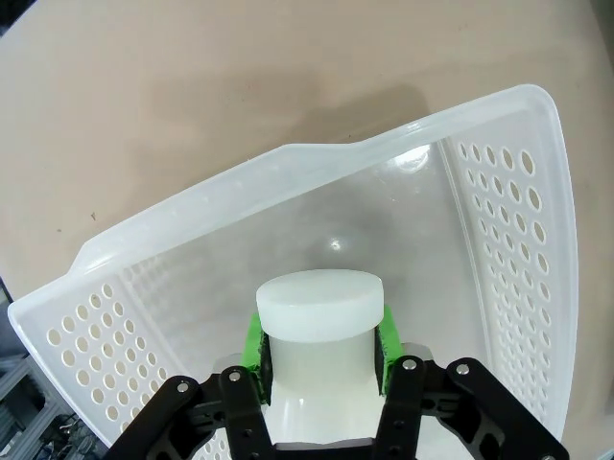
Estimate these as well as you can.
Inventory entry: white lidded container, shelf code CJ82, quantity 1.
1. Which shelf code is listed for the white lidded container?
The listed shelf code is CJ82.
2. Work out how far the point at 114,384 is from the camera's viewpoint. A rough figure will do. Answer in a sentence.
The camera is 15 cm from the point at 114,384.
3. Which is nearer to us in this shot, the spot near 321,316 or the point at 191,209? Tell me briefly.
The point at 191,209, I think.
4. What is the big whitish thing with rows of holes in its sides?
A plastic basket.
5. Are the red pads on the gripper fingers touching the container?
The pads are green, not red, and they're gripping it.
6. How far does the point at 470,151 lie from the point of view of this shot? A rough figure will do. Tell me briefly.
Approximately 13 cm.
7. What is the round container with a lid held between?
The two gripper fingers.
